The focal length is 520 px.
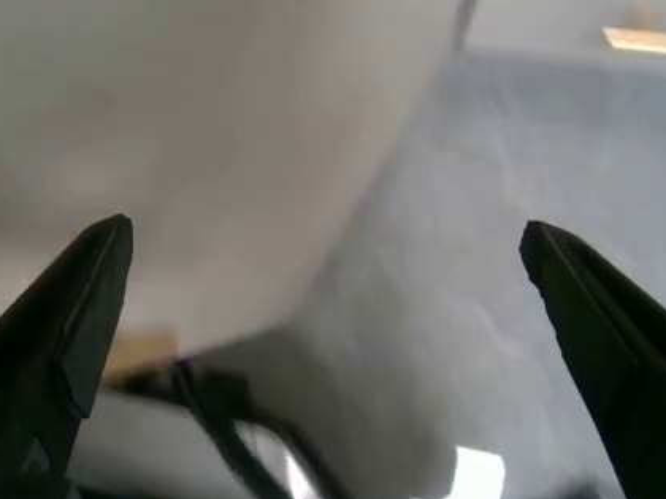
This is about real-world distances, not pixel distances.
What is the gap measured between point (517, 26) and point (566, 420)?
0.499m

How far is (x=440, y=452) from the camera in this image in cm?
72.0

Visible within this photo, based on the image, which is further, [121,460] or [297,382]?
[297,382]

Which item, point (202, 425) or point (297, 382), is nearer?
point (202, 425)

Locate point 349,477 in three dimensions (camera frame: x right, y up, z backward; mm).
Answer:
(22, -324, -736)

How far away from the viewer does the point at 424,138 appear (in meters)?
0.743

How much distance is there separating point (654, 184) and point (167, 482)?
69.2 centimetres

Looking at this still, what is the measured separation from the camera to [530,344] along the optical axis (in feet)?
2.345

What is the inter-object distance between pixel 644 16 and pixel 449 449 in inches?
21.85

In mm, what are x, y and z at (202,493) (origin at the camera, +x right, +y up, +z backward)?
(-128, -238, -494)

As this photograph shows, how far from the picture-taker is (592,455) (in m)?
0.700

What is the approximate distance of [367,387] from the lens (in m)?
0.732

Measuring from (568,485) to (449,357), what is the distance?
0.221m

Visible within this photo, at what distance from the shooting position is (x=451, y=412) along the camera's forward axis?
2.367 feet

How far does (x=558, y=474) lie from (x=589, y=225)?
332 millimetres

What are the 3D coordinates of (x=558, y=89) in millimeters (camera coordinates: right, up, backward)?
(307, 219, -725)

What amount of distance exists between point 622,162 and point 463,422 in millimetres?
407

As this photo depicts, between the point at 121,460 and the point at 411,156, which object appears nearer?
the point at 121,460

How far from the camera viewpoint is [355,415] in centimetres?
73.6

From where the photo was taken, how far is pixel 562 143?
721 millimetres

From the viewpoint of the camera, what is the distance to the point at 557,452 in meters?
0.705
